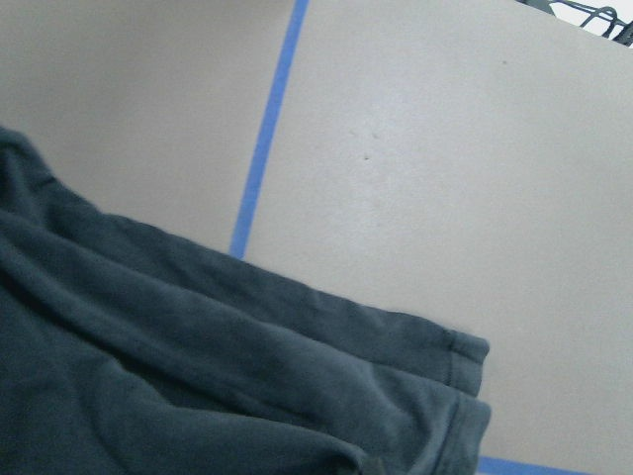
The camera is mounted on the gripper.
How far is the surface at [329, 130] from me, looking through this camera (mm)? 329 mm.
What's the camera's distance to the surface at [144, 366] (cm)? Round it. 23 cm.
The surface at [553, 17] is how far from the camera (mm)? 442 mm.
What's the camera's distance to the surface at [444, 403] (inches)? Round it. 11 in.
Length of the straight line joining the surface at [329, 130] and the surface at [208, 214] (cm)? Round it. 11 cm.
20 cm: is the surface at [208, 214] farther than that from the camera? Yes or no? Yes.
